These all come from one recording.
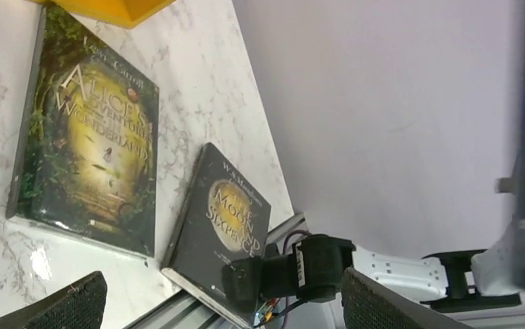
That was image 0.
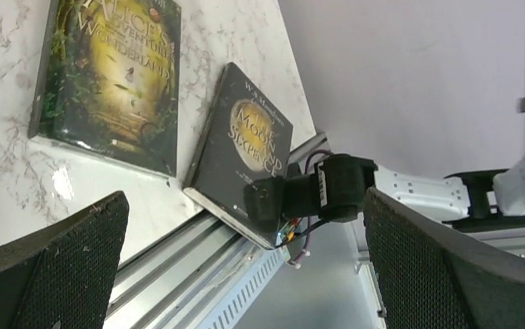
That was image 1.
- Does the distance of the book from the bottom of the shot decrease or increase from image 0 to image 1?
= increase
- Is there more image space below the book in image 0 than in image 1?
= no
